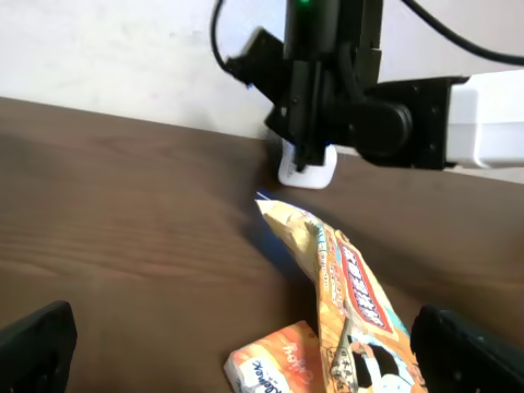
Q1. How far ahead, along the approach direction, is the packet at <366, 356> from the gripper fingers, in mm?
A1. About 89 millimeters.

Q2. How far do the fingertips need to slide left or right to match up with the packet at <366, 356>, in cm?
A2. It's 8 centimeters to the right.

